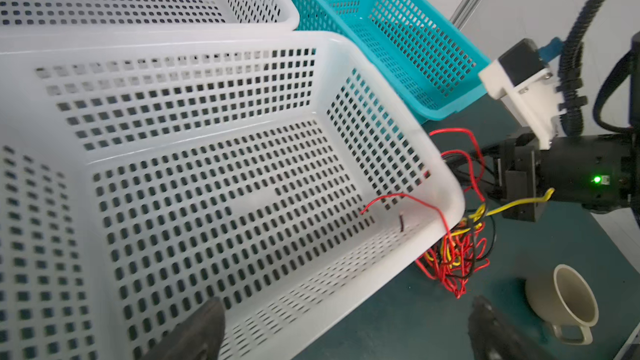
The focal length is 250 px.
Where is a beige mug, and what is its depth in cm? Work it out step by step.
Position in the image: (552, 299)
Endpoints: (545, 321), (589, 288)
Size in the image = √((589 - 545)² + (321 - 288)²) = 55 px
Actual size ≈ 7.2 cm
Depth = focal length × actual size / size in the image = 250 × 7.2 / 55 = 32.7 cm
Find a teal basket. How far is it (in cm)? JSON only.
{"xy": [358, 0], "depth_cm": 54.2}
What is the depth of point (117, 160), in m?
0.251
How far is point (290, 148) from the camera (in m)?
0.332
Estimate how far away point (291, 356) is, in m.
0.142
